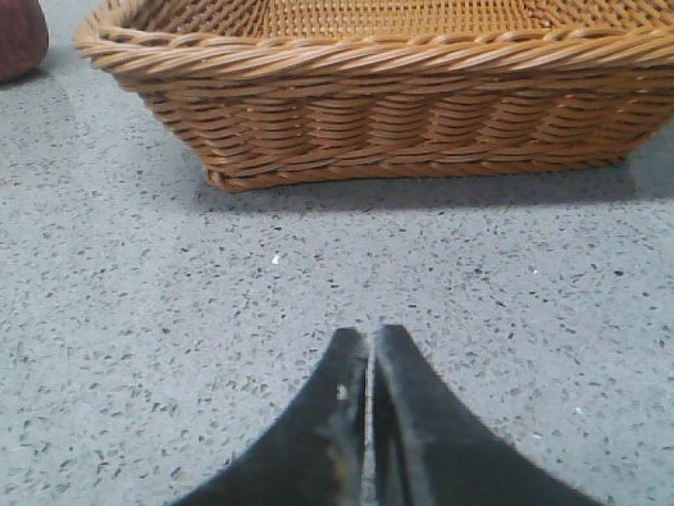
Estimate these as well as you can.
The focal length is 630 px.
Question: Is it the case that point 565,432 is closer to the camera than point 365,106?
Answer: Yes.

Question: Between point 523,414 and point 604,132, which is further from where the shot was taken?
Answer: Point 604,132.

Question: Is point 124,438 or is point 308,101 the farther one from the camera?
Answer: Point 308,101.

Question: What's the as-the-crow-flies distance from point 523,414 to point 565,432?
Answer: 1.1 centimeters.

